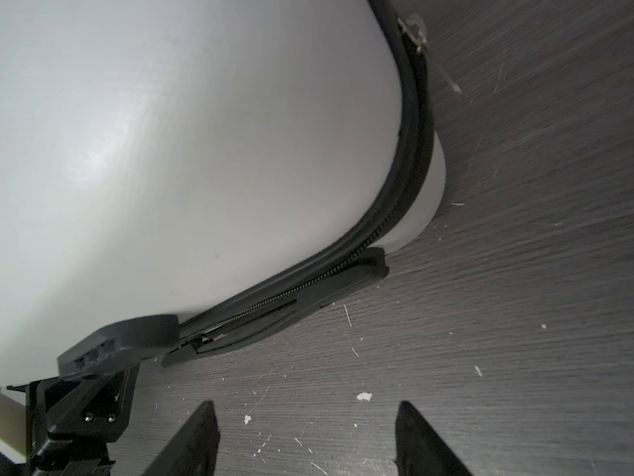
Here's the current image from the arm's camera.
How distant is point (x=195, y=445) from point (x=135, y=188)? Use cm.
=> Roughly 5.8 cm in a straight line.
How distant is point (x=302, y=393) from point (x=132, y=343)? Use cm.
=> Roughly 17.6 cm in a straight line.
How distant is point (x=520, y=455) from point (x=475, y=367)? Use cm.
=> Roughly 4.5 cm in a straight line.
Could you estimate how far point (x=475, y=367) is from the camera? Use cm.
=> The depth is 17.6 cm.
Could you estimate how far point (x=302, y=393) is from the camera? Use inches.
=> Close to 9.7 in.
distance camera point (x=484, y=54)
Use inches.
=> Roughly 7.7 in from the viewpoint.
